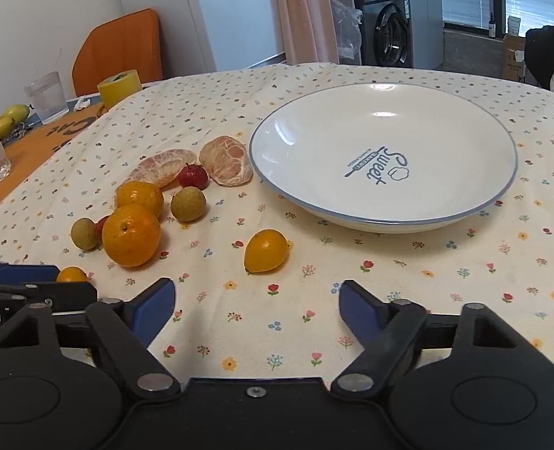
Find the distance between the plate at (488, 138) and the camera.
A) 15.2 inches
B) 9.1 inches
B
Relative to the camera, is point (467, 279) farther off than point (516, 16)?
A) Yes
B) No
B
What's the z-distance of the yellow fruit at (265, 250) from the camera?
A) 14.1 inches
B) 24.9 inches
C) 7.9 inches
C
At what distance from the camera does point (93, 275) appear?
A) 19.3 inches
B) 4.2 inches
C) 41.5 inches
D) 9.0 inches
D
